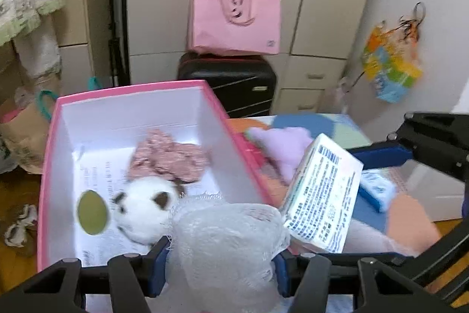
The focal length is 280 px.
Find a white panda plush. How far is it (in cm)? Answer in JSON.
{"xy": [141, 208], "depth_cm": 26.7}
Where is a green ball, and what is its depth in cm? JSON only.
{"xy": [93, 215], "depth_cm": 29.0}
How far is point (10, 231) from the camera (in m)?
0.888
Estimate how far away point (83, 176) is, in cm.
36.4
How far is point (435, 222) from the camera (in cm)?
120.0
